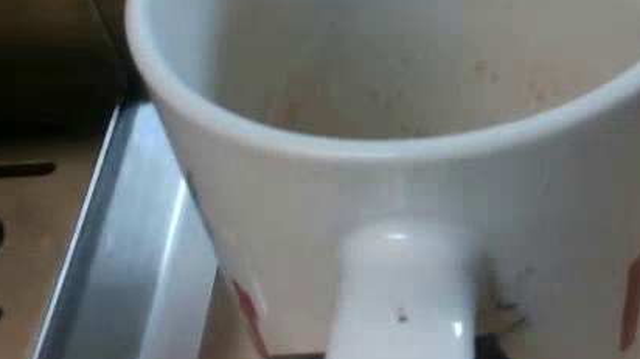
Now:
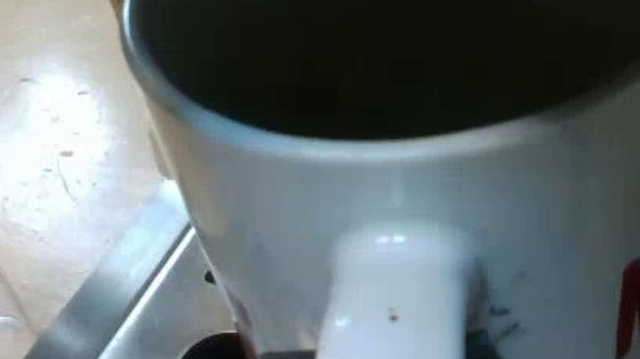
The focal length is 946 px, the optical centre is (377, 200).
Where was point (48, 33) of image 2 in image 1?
out of view
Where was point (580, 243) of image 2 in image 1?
moved
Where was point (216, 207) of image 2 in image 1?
moved
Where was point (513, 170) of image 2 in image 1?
moved
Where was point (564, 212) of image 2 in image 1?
moved
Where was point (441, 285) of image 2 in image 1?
moved
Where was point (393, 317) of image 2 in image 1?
moved
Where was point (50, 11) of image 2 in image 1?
out of view
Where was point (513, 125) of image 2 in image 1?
moved
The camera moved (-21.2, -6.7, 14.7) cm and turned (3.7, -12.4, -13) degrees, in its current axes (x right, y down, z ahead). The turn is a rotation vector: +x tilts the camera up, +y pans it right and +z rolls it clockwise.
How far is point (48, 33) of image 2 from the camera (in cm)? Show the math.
Same point in image 1: out of view, so can't triangulate
Depth by eye ≈ 42.3 cm
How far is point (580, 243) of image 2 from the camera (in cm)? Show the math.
Same point in image 1: it moved, so can't triangulate
Depth by eye ≈ 12.1 cm
